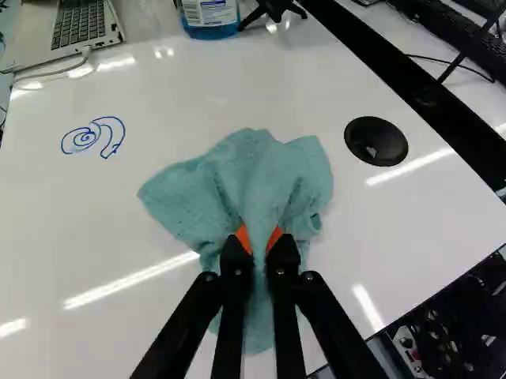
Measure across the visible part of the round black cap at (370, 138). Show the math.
Real span ~ 8.9 cm
Endpoints: (346, 126), (405, 156)
Span in pixels = sqrt((405 - 346)**2 + (156 - 126)**2) = 66 px
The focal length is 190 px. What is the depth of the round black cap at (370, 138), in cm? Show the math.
Distance = focal length * real span / span in pixels = 190 * 8.9 / 66 = 25.6 cm
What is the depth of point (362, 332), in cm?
17.3
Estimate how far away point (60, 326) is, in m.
0.167
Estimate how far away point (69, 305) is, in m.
0.174
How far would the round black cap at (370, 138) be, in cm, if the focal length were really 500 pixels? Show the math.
Distance = focal length * real span / span in pixels = 500 * 8.9 / 66 = 67.4 cm
